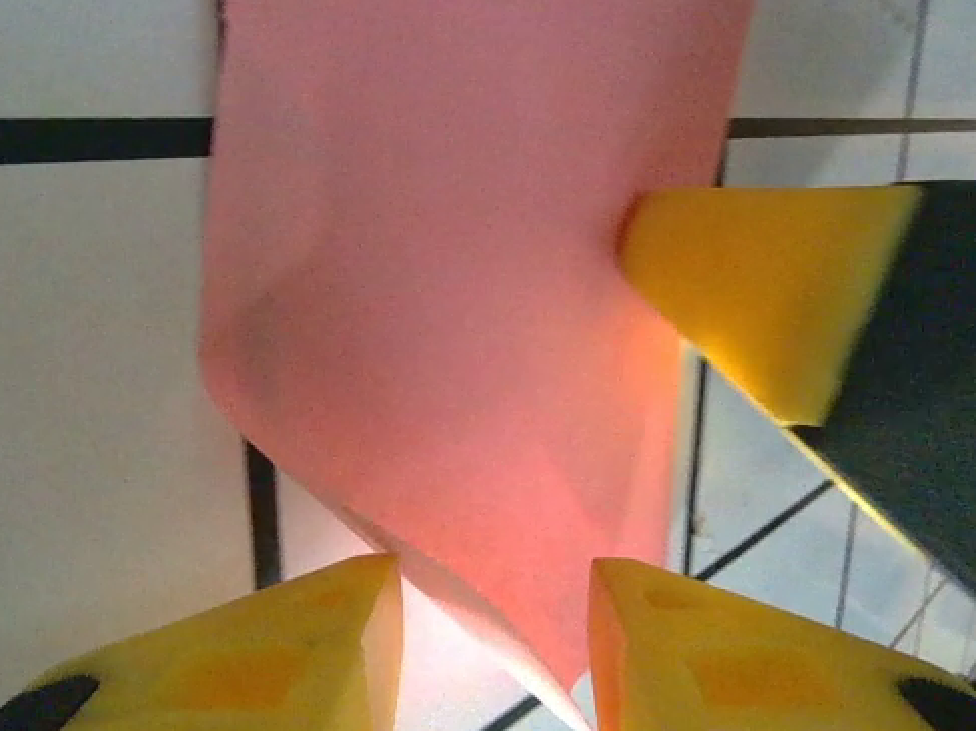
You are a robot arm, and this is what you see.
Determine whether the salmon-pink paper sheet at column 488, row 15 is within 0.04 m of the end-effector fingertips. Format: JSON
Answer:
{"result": false}
